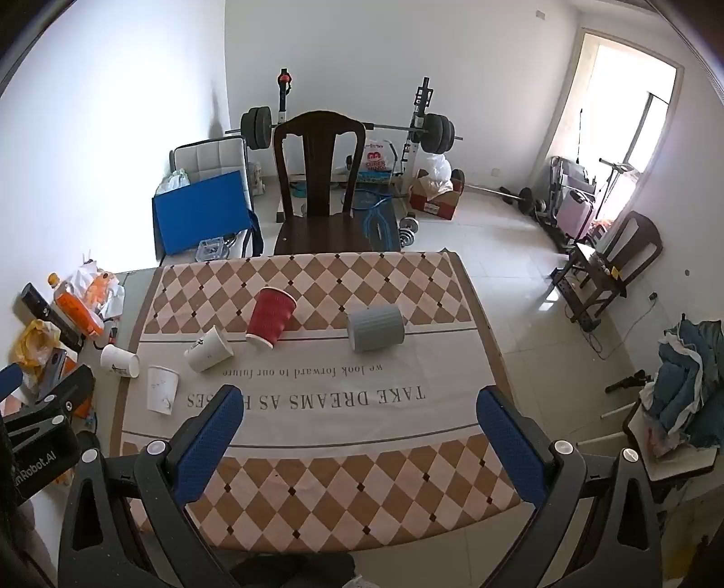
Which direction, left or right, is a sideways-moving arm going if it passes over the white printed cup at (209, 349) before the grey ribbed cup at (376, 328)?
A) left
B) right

B) right

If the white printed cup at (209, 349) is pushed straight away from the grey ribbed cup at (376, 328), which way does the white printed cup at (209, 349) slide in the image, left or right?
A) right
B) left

B) left

